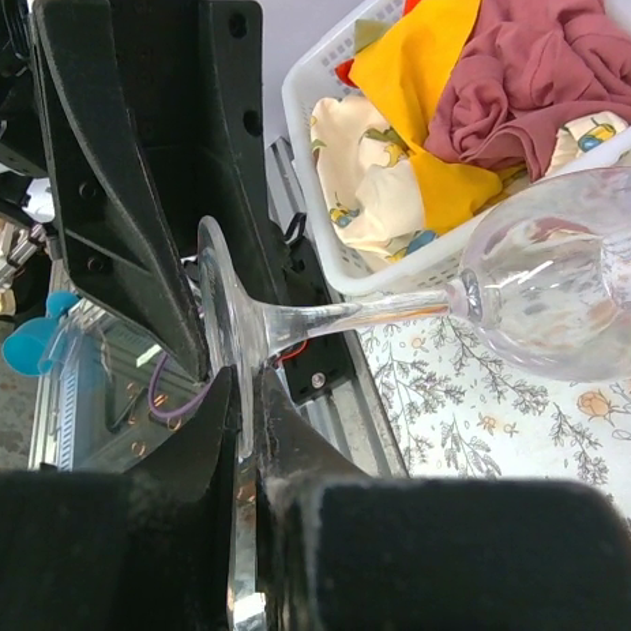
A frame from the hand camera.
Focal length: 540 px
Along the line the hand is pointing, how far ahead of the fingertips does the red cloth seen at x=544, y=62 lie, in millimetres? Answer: 283
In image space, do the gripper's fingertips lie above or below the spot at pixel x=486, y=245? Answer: below
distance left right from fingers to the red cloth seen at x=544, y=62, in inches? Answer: 7.9 right
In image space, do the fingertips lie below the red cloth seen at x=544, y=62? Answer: yes
